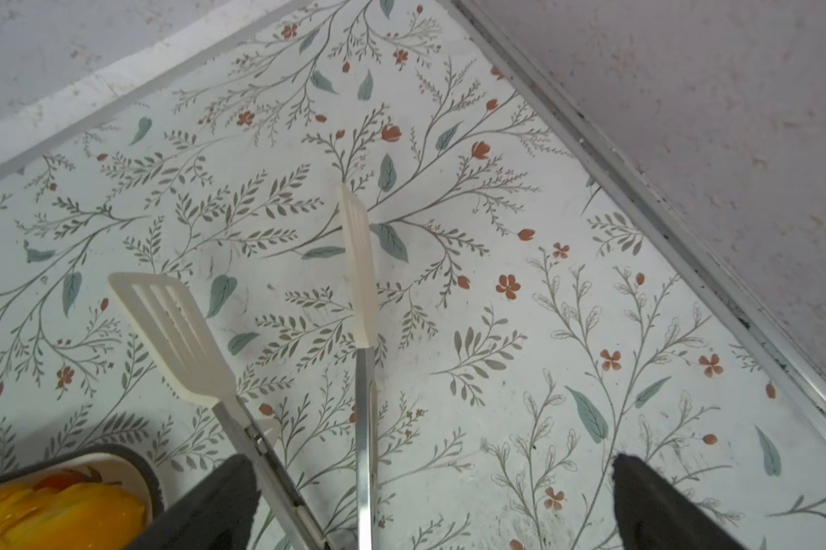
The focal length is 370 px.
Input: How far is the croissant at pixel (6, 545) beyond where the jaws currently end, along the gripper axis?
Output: Approx. 49 mm.
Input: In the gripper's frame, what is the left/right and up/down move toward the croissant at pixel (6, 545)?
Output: It's 225 mm left and 120 mm down.
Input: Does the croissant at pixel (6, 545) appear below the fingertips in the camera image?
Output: Yes.
